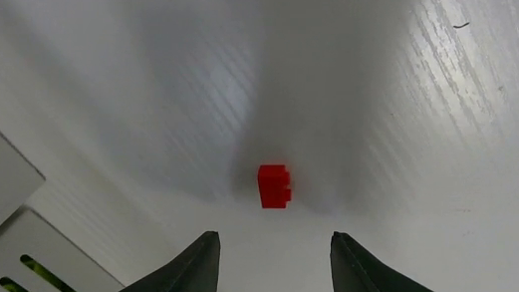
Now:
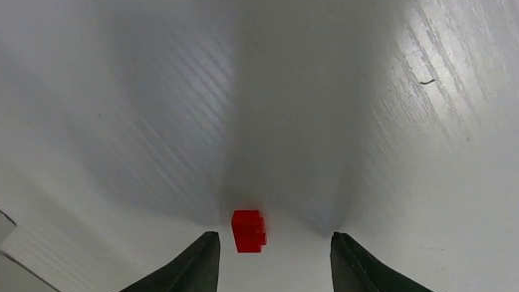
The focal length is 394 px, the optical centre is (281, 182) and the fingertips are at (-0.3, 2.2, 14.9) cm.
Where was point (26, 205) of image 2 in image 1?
[57, 161]
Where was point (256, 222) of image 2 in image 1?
[282, 175]
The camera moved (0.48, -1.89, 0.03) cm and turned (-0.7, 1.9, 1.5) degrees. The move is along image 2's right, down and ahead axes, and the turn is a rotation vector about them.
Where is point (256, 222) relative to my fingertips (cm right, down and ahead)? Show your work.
Match in image 1: (282, 175)
Lens distortion: small
Corrected for the turn = (282, 175) rotated by (0.7, -1.9, -1.5) degrees = (269, 170)
Shift in y = 170 - 222 = -52 px
Pixels from centre = 170 - 182 = -12 px
Depth = (focal length * move down - pixels from centre * move ahead) / shift = (394 * (-1.89) - (-12) * 0.03) / (-52) = (-744.66 - (-0.36)) / (-52) = -744.3 / (-52) = 14.3 cm
Right of the camera = (x - centre x) * depth / focal length = (256 - 281) * 14.3 / 394 = -0.9 cm
Down from the camera = (y - centre y) * depth / focal length = (222 - 182) * 14.3 / 394 = 1.5 cm
From the fingertips = (right, down, depth) - fingertips = (-0.9, 1.5, 14.3) - (-0.3, 2.2, 14.9) = (-0.6, -0.7, -0.6) cm
If I closed now, would that point be between the fingertips? yes
